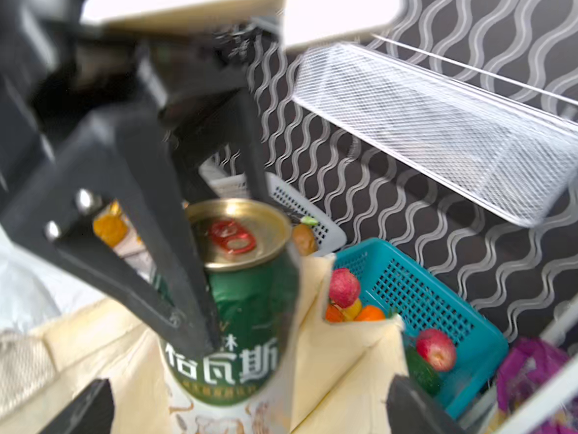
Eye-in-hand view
Distance from the end of the fingers to the gold-topped green can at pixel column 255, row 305, please.
Roughly 29 millimeters.
